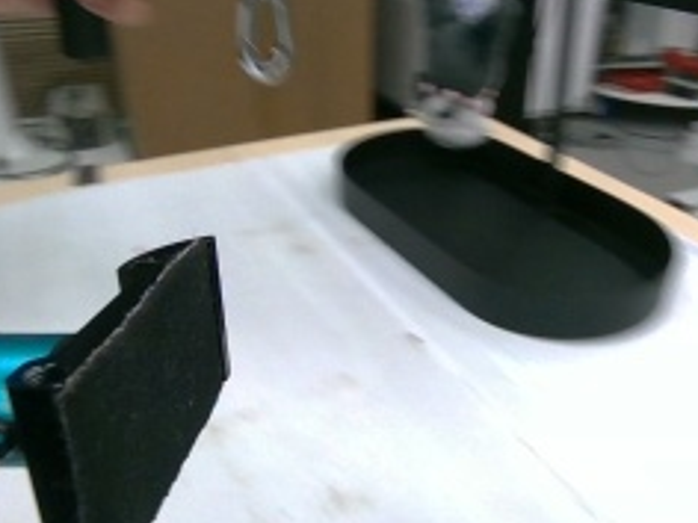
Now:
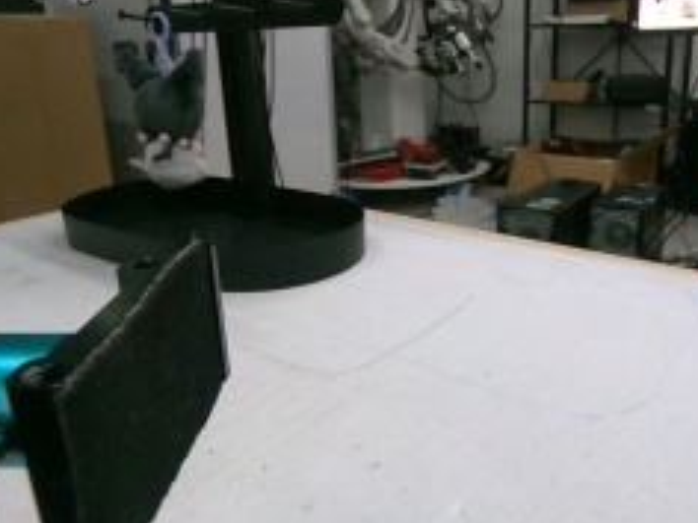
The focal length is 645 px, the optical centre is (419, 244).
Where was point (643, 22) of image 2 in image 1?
out of view
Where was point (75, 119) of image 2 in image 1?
out of view
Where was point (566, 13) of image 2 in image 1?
out of view
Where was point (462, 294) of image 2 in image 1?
out of view
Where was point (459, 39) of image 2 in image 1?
out of view
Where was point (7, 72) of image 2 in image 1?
out of view
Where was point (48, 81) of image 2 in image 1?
out of view
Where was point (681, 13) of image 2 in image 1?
out of view
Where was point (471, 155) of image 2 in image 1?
out of view
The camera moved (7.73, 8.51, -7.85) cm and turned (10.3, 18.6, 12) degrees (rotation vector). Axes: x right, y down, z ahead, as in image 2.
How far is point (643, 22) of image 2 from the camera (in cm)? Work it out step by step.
In image 1: out of view, so can't triangulate
Depth by eye ≈ 166.8 cm
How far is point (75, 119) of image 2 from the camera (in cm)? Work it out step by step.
In image 1: out of view, so can't triangulate
Depth by eye ≈ 195.1 cm
